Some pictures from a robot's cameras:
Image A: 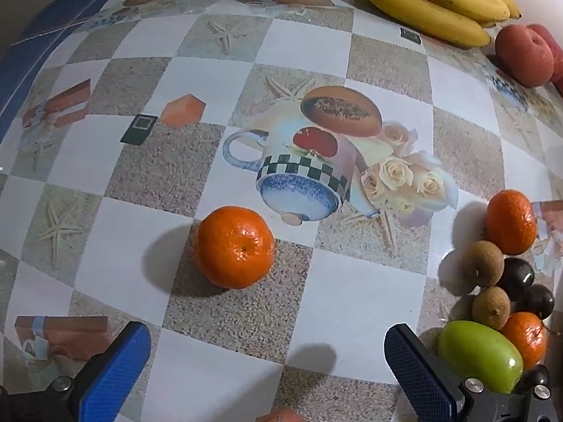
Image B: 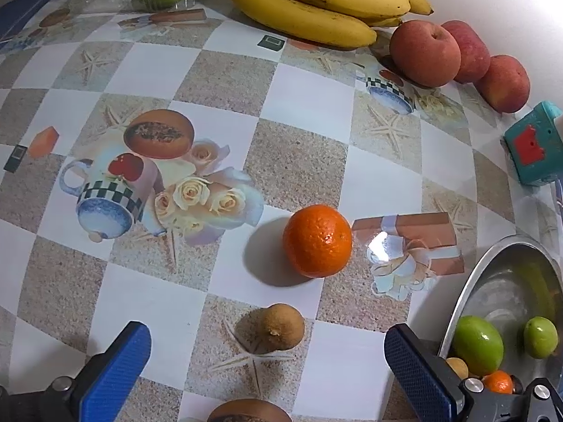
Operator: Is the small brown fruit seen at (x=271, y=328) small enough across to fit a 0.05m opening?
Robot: yes
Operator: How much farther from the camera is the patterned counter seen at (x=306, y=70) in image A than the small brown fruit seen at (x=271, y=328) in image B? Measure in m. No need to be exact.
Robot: 0.03
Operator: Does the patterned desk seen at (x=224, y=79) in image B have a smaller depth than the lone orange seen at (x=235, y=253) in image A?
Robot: no
